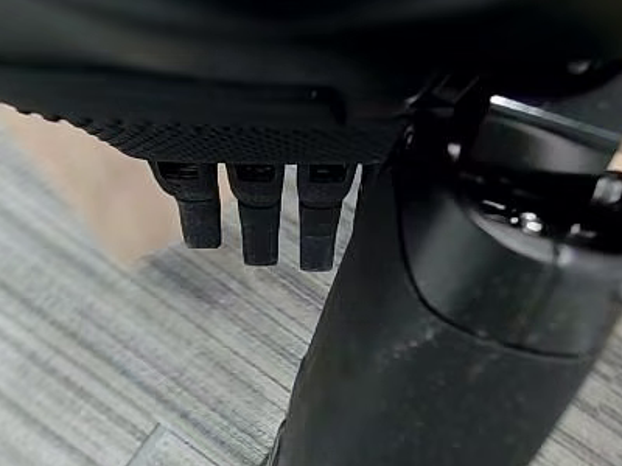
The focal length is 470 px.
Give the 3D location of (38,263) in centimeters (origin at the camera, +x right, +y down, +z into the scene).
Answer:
(-32.8, 3.7, 56.1)

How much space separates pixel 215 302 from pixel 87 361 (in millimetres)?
158

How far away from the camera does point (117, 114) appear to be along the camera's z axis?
0.067 m

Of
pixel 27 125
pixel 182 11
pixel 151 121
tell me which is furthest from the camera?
pixel 27 125

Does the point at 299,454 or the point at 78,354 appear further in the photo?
the point at 78,354

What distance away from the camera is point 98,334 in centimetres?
54.8

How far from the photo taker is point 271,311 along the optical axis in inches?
22.82

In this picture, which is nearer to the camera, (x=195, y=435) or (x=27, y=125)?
(x=27, y=125)

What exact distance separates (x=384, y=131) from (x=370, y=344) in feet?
0.107

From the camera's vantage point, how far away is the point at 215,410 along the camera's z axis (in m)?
0.541

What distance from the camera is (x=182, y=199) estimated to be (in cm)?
13.3

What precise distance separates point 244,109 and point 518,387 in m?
0.053

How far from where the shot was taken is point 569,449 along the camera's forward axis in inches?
22.65

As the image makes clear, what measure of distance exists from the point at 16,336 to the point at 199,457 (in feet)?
0.829

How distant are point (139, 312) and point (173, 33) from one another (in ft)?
1.824

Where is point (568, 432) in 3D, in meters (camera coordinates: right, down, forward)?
(0.313, 0.244, 0.581)

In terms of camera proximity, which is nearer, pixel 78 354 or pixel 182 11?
pixel 182 11

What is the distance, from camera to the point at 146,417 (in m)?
0.530

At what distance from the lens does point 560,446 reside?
0.575 meters

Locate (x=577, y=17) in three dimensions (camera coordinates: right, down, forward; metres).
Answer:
(0.027, -0.022, 0.048)

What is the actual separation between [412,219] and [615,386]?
26.90 inches

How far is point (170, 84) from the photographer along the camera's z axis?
0.192 ft

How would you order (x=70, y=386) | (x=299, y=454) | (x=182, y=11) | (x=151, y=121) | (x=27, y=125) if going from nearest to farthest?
(x=182, y=11)
(x=151, y=121)
(x=299, y=454)
(x=27, y=125)
(x=70, y=386)
